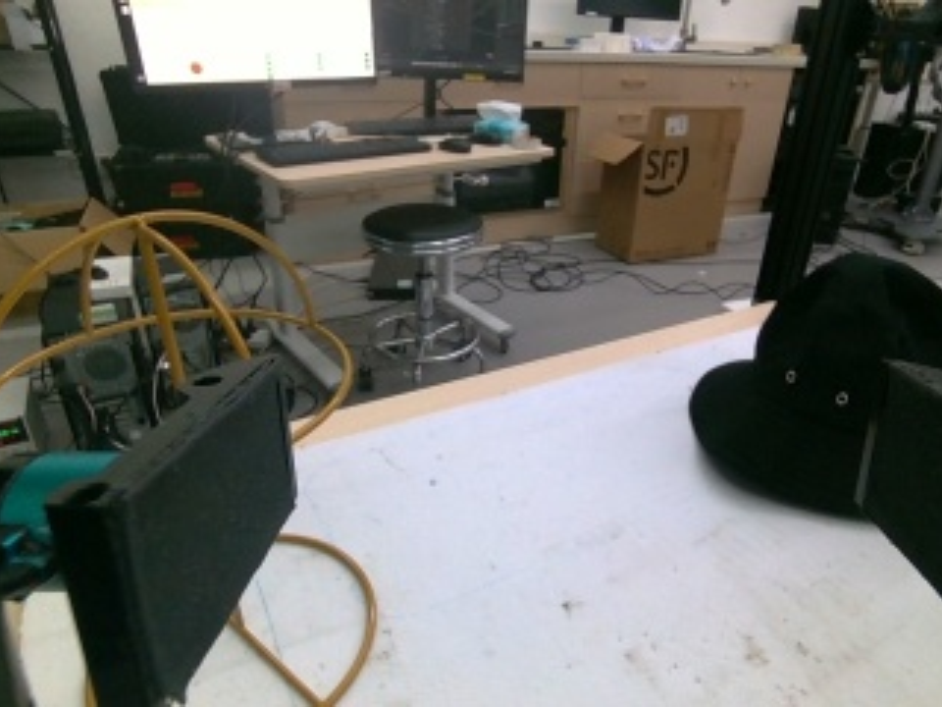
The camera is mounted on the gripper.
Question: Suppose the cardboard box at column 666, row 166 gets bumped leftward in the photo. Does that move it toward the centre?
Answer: yes

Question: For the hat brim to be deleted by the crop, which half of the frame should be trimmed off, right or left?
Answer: right

